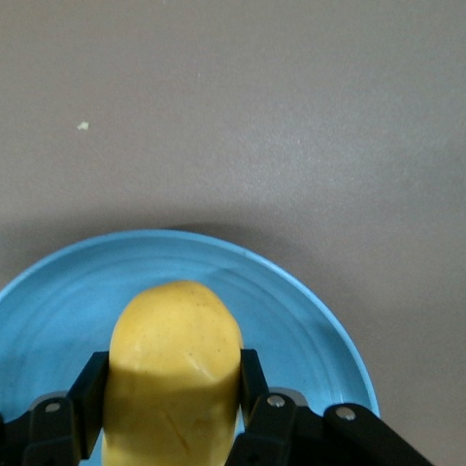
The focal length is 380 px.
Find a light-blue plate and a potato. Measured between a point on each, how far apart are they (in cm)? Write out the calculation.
Light-blue plate: at (27, 347), depth ≈ 18.0 cm
Potato: at (170, 410), depth ≈ 13.0 cm
Offset in the image plane ≈ 7.3 cm
Depth offset = 18.0 - 13.0 = 5.0 cm
Straight-line distance = √(offset in the image plane² + depth offset²) = √(7.3² + 5.0²) = 8.8 cm
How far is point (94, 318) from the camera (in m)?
0.180
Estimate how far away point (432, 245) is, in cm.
17.7
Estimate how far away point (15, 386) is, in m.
0.182
